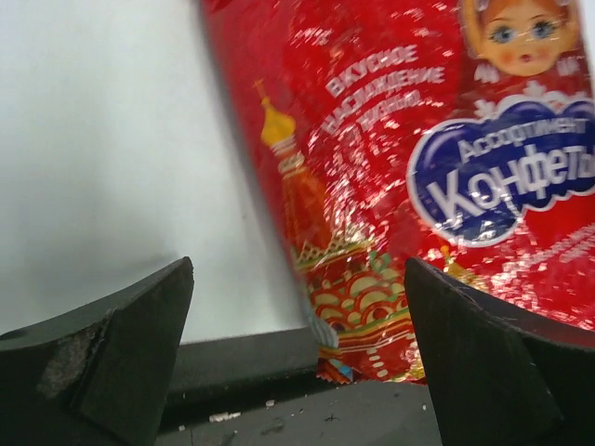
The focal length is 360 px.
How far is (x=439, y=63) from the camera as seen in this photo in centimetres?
16.5

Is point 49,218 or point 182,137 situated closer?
point 49,218

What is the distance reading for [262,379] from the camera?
17.2 cm

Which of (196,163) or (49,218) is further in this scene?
(196,163)

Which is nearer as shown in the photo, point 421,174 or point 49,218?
point 49,218

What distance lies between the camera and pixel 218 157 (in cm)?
16.7

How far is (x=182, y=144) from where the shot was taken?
158 millimetres

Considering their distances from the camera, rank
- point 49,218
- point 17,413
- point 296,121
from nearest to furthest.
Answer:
point 17,413
point 49,218
point 296,121

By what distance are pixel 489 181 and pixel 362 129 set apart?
68 mm

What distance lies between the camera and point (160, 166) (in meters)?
0.153

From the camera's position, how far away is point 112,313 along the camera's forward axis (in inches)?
3.53

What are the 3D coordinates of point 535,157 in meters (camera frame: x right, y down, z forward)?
(0.118, -0.034, 0.174)

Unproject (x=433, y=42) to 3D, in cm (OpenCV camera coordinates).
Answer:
(6.4, -8.6, 16.5)

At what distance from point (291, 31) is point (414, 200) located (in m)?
0.091

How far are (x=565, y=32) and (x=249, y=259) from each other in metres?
0.199

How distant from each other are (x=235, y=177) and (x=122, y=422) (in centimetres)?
11.1

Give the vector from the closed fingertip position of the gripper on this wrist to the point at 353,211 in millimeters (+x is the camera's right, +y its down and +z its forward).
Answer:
(27, -24, 7)

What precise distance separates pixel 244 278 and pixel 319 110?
0.279 ft

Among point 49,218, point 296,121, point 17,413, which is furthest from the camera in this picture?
point 296,121

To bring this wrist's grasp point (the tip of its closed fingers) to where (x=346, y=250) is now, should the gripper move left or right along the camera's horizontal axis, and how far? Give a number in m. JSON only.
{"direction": "right", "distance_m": 0.024}

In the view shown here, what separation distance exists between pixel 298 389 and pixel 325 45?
0.539 feet

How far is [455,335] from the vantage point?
100 mm

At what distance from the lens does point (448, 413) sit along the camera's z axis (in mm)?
104

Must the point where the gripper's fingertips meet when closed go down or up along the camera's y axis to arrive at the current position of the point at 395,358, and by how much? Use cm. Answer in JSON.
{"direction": "down", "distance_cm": 4.0}

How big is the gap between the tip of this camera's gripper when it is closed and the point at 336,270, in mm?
22

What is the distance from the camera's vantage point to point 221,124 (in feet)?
0.554

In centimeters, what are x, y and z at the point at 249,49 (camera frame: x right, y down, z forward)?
(-2.0, -7.7, 15.6)
